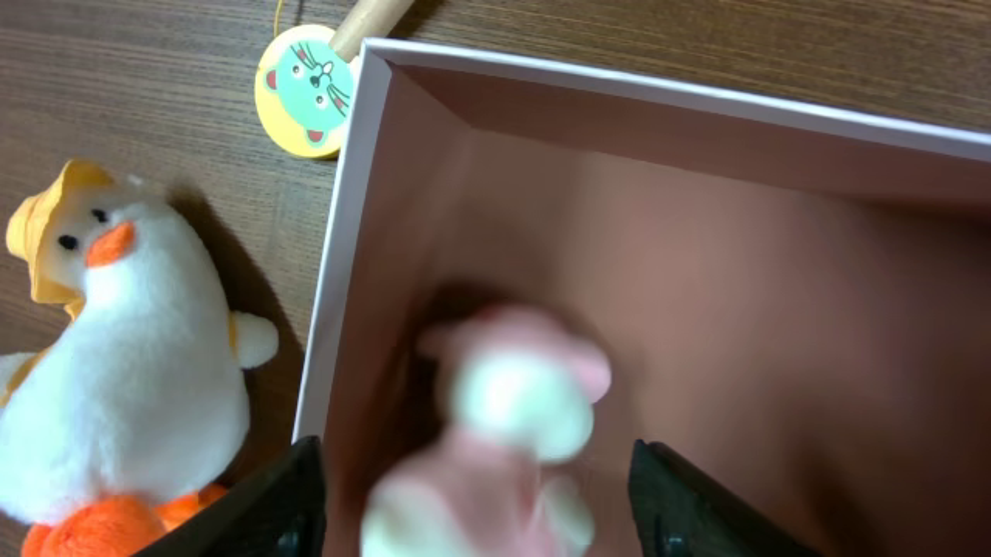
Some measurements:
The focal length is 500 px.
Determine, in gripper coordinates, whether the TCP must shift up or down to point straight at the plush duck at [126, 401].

down

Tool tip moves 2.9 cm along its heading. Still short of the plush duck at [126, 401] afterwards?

yep

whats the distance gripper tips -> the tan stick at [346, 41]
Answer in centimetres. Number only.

16.4

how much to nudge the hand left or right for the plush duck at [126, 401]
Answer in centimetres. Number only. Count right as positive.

-12.0

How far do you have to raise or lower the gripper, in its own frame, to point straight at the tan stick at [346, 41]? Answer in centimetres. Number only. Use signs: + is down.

-7.4

